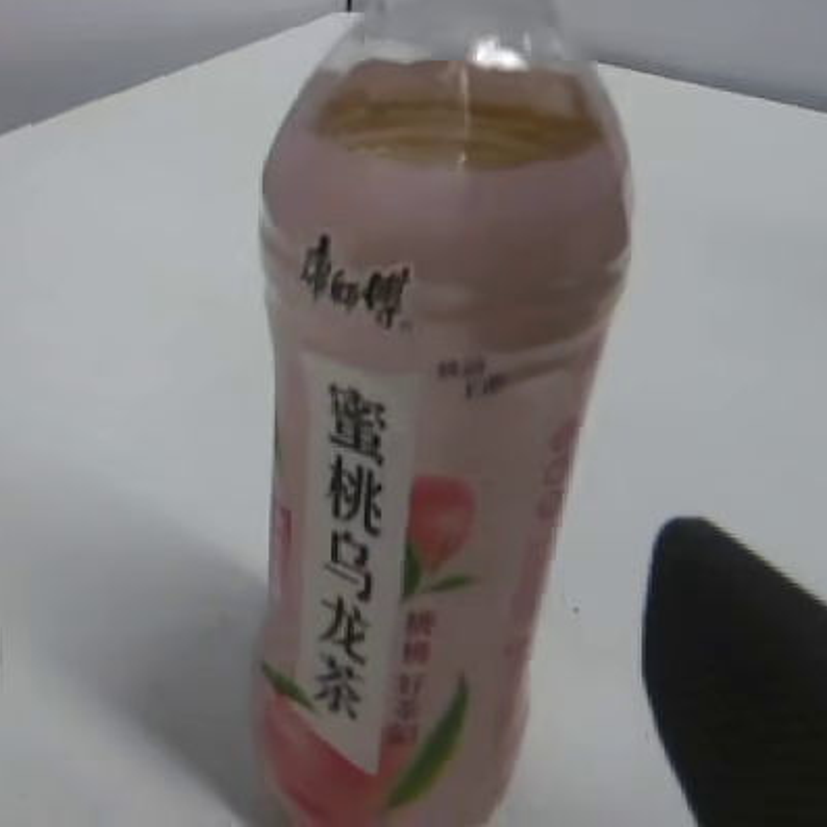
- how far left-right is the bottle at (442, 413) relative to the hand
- Right by 21 millimetres.
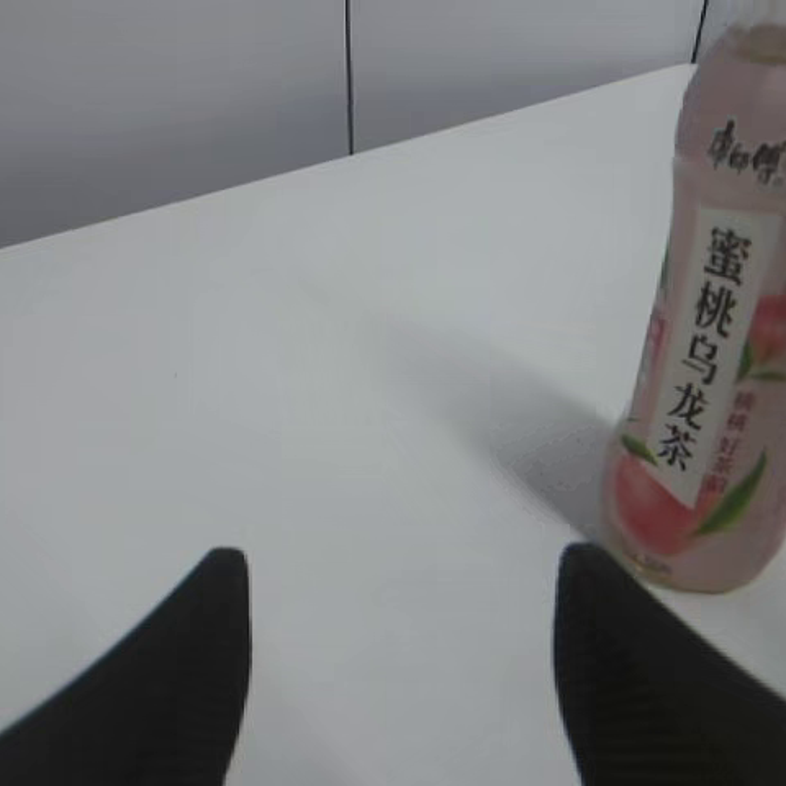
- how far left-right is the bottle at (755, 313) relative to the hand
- Right by 96 millimetres.
